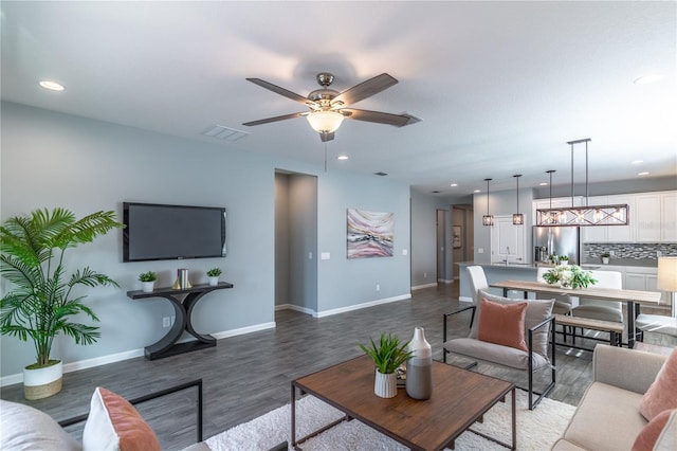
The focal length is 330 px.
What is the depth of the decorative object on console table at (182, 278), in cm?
409.0
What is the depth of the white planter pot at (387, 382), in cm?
201.8
